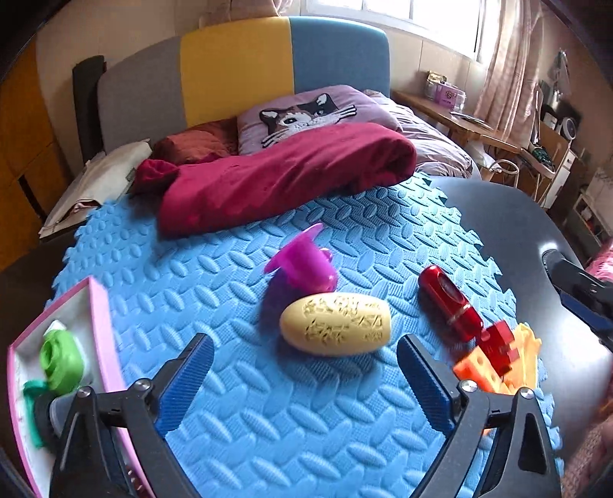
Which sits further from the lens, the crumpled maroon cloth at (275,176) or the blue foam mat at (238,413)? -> the crumpled maroon cloth
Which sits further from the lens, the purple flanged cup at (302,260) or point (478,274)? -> point (478,274)
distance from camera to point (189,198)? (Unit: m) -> 0.211 m
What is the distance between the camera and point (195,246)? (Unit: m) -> 0.218 m
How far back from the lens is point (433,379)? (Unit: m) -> 0.073 m
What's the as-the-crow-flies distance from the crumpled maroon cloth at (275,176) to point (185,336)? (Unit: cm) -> 18.0 cm
